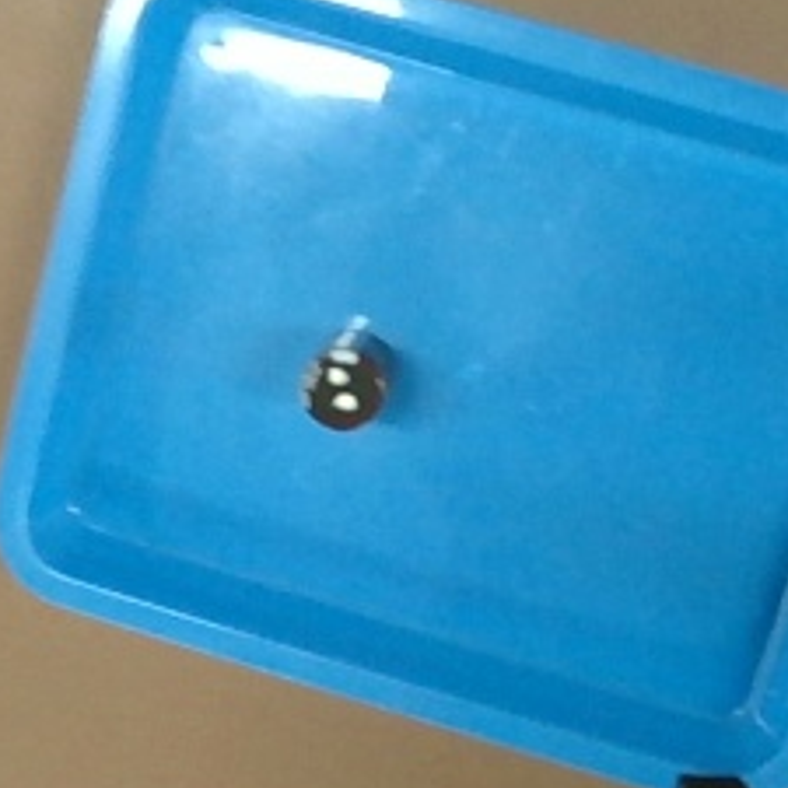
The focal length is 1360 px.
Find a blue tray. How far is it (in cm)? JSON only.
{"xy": [677, 295], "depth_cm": 52.0}
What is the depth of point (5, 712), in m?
0.577
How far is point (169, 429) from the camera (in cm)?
54.9
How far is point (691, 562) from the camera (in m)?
0.536
